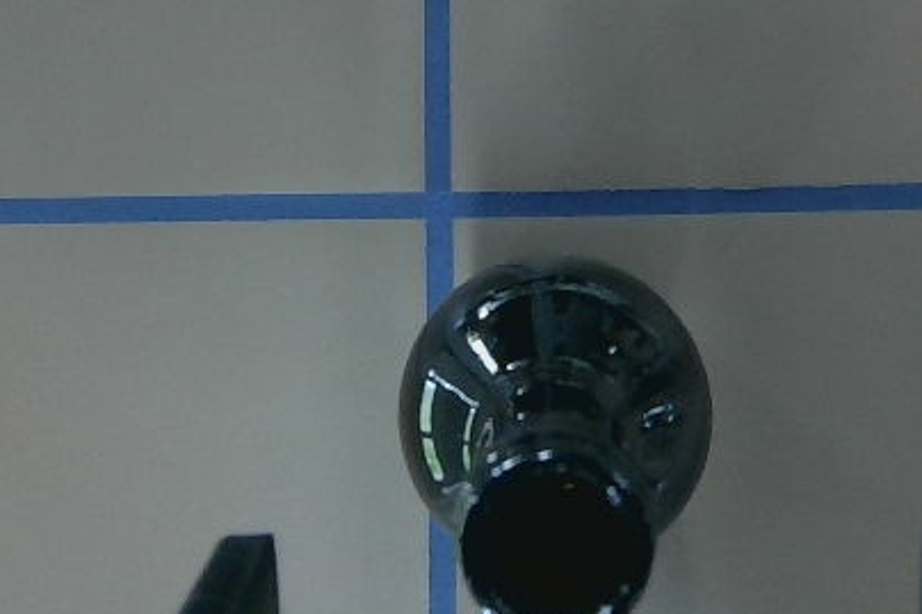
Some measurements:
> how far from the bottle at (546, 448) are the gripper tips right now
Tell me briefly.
Measured at the fingertips, my distance to the bottle at (546, 448) is 2.5 cm.
